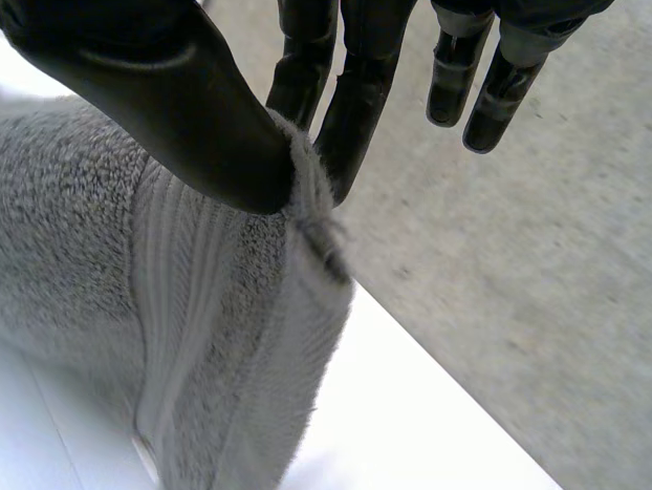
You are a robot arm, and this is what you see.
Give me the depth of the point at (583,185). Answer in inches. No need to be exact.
23 inches

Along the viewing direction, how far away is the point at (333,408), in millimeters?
523 millimeters

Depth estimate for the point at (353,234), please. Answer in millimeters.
773 millimeters

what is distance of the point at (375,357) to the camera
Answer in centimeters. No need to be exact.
62 centimeters

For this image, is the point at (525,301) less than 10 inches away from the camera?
No

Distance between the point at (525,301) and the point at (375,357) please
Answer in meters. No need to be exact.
0.24 meters

